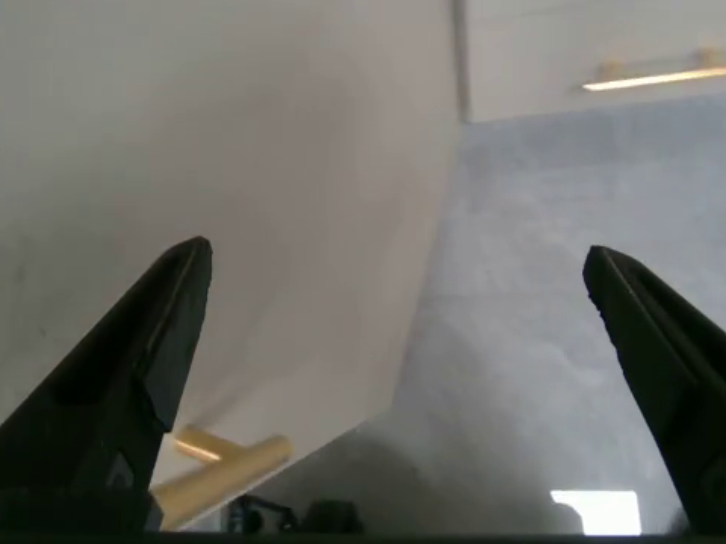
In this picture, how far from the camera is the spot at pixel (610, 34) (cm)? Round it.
46
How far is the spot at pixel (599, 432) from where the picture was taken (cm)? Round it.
68
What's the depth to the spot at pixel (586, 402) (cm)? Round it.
69
